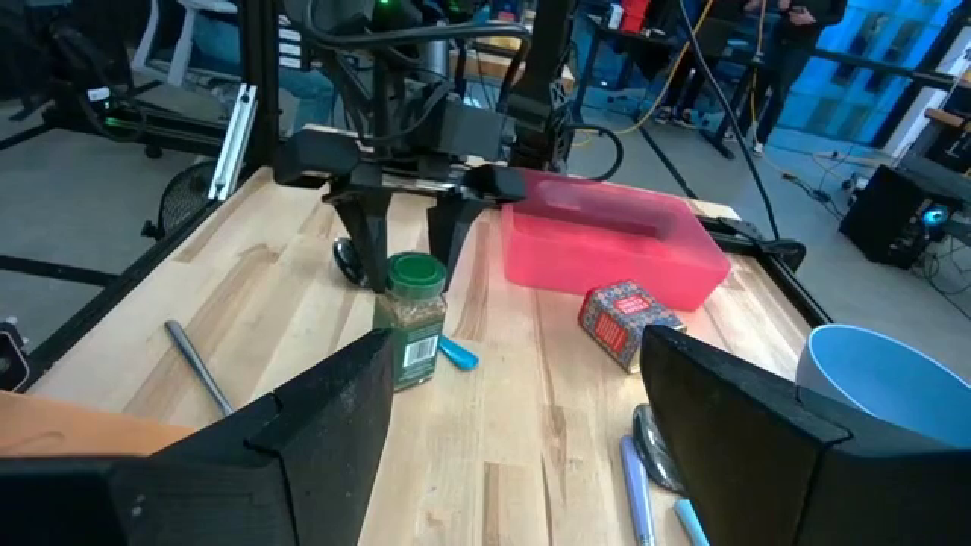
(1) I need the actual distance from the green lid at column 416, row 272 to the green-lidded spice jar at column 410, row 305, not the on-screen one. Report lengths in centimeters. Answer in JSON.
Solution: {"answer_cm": 2.4}
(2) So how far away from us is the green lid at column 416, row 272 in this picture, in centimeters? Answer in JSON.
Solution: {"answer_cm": 35.3}
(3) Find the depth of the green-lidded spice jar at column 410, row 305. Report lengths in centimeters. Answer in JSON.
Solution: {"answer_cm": 34.9}
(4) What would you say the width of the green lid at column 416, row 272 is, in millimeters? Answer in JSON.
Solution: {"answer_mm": 39}
